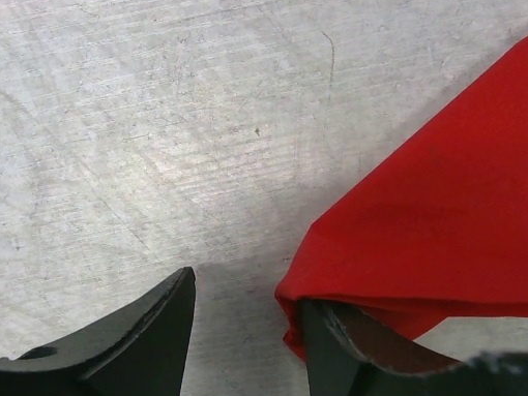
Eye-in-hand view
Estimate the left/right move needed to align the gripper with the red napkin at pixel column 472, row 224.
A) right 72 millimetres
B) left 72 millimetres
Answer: A
